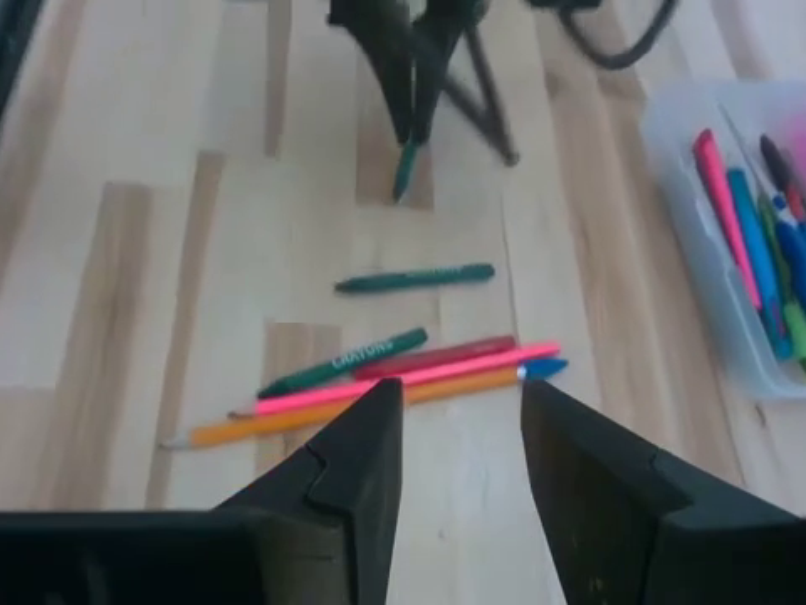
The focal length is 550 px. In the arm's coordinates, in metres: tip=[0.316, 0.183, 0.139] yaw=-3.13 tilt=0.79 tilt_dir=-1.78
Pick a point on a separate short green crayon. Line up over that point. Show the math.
Separate short green crayon: pixel (413, 278)
Spot straight below the gripper: (361, 480)
Offset right in the picture ~ 0.024 m
Offset up in the picture ~ 0.105 m
Picture right, in the arm's axes = (cos(yaw), sin(yaw)) = (cos(-3.13), sin(-3.13)) = (-1.000, -0.012)
Picture up, in the arm's axes = (-sin(yaw), cos(yaw)) = (0.012, -1.000)
Move = offset right * picture right + offset up * picture up = 0.024 * (-1.000, -0.012) + 0.105 * (0.012, -1.000) = (-0.023, -0.105) m
Goal = tip + move = (0.316, 0.183) + (-0.023, -0.105) = (0.293, 0.078) m
Length of the move = sqrt((-0.023)**2 + (-0.105)**2) = 0.107 m
Lined up before the move (within 0.02 m)? 0.107 >= 0.02, so no
